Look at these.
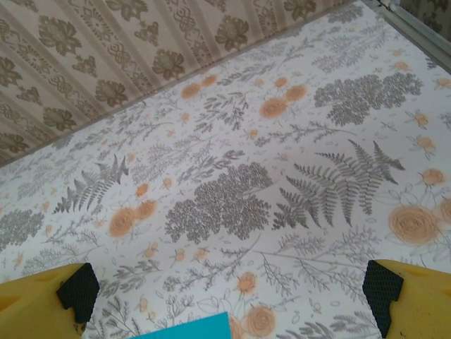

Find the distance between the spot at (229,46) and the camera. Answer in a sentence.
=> Seen from the camera, the spot at (229,46) lies at a depth of 550 mm.
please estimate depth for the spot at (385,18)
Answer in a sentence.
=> From where the picture was taken, the spot at (385,18) is about 445 mm away.
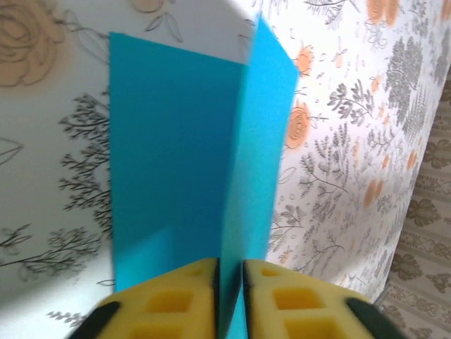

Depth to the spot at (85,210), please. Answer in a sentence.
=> From the viewpoint of this photo, the spot at (85,210) is 89 mm away.
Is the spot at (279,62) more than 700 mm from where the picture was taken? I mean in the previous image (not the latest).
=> no
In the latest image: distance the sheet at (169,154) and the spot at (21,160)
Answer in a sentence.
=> The spot at (21,160) lies at a distance from the sheet at (169,154) of about 46 mm.
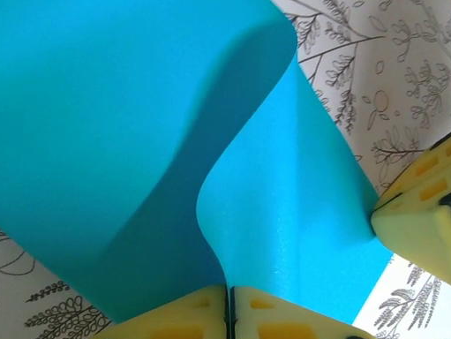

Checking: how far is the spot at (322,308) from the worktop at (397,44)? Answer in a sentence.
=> Measured in 3D, the distance from the spot at (322,308) to the worktop at (397,44) is 114 mm.
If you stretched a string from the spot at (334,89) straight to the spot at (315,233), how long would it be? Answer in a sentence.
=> The distance of the spot at (334,89) from the spot at (315,233) is about 54 mm.
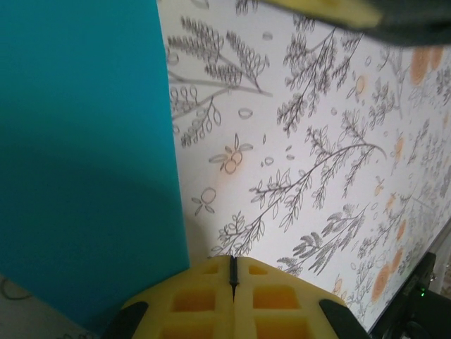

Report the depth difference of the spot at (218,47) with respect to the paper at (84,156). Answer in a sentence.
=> Measured from the camera, the spot at (218,47) sits behind the paper at (84,156) by 23 mm.
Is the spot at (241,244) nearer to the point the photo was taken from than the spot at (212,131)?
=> no
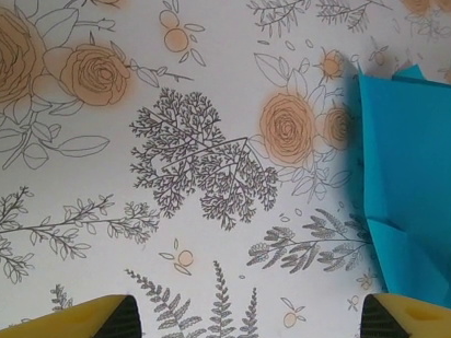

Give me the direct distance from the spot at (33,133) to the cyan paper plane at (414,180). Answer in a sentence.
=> Between the spot at (33,133) and the cyan paper plane at (414,180), the distance is 208 mm.
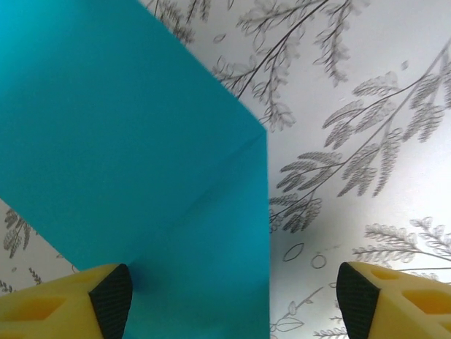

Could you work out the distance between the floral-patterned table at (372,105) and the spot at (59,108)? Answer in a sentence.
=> The distance from the floral-patterned table at (372,105) to the spot at (59,108) is 123 mm.
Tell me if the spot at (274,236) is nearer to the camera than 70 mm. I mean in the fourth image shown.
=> no
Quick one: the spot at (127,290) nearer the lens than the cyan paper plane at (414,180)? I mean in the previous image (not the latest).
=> yes
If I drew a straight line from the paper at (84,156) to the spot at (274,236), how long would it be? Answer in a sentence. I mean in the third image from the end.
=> In the real scene, the paper at (84,156) and the spot at (274,236) are separated by 89 mm, point to point.
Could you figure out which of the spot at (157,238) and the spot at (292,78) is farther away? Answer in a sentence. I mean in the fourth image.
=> Out of the spot at (157,238) and the spot at (292,78), the one further from the camera is the spot at (292,78).
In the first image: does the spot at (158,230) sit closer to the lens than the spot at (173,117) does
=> yes
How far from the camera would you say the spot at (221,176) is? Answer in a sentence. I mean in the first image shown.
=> Along the camera's viewing axis, the spot at (221,176) is 384 mm out.
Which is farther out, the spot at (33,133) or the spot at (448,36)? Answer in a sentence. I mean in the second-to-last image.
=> Comparing the spot at (448,36) and the spot at (33,133), the more distant object is the spot at (448,36).
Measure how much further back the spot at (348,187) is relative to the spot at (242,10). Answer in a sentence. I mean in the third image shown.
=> The spot at (348,187) is farther from the camera than the spot at (242,10) by 25 mm.
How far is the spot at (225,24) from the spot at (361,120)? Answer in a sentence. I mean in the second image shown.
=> The real-world distance between the spot at (225,24) and the spot at (361,120) is approximately 191 mm.
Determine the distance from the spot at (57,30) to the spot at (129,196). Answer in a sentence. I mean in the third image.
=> The estimated distance from the spot at (129,196) to the spot at (57,30) is 43 mm.
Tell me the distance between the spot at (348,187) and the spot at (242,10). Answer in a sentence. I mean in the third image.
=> Measured point to point, the spot at (348,187) and the spot at (242,10) are 74 mm apart.
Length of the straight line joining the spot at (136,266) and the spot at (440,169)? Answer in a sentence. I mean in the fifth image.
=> The straight-line distance between the spot at (136,266) and the spot at (440,169) is 182 mm.
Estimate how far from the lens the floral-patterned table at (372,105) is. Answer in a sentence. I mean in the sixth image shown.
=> Relative to the camera, the floral-patterned table at (372,105) sits at a depth of 116 mm.
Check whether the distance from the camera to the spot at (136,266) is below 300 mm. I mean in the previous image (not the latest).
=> yes
